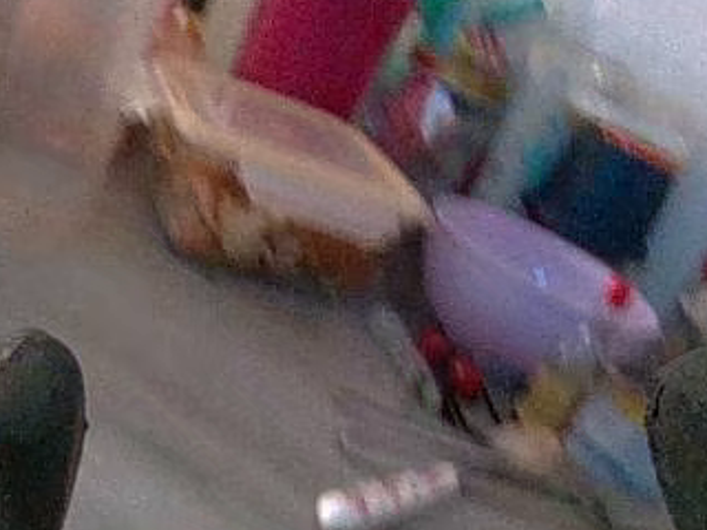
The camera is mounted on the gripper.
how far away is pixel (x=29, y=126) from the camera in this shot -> About 0.351 m.
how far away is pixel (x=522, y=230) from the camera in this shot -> About 0.558 m.
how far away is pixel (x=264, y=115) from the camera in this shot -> About 0.465 m.
